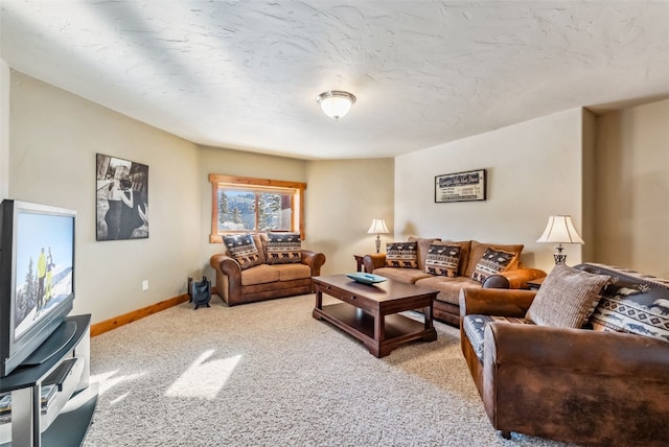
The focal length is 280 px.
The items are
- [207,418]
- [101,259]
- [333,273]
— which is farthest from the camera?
[333,273]

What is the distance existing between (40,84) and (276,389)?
3069 millimetres

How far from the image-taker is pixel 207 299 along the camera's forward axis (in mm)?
3668

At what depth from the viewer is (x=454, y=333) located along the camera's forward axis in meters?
2.86

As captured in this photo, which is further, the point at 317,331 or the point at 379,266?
the point at 379,266

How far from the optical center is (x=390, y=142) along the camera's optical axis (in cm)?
411

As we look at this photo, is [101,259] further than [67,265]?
Yes

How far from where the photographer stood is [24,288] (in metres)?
1.24

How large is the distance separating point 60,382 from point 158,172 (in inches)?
107

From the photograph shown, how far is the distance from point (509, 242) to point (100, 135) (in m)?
4.70

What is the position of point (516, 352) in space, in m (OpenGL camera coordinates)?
(0.92, -0.65, -1.42)

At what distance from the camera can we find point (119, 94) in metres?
2.54

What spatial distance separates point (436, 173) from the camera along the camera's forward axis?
4340 millimetres

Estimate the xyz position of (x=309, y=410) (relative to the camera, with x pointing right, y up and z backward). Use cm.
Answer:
(-15, -113, -169)

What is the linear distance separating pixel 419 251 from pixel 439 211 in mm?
703

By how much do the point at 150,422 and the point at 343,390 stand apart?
3.75 ft

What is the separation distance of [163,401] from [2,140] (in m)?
2.24

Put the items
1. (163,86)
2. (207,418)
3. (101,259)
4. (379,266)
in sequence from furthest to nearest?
(379,266) > (101,259) > (163,86) > (207,418)

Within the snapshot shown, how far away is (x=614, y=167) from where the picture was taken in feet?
9.64

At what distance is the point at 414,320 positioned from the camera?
2996 mm

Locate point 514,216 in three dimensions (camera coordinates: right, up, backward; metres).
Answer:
(2.19, 0.08, -3.42)

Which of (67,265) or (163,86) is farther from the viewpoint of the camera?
(163,86)

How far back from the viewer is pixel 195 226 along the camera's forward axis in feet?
14.0
